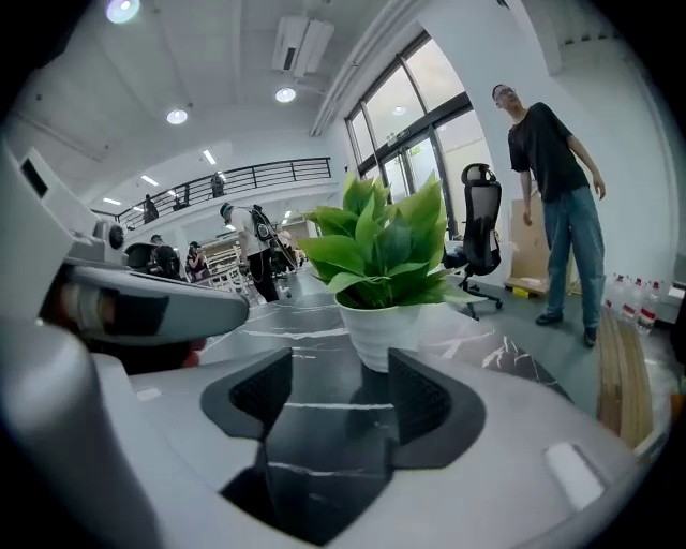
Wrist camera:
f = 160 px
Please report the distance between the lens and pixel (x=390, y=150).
3.16 m
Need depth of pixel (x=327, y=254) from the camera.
0.17 m
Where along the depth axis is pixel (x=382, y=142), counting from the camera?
3.31 m
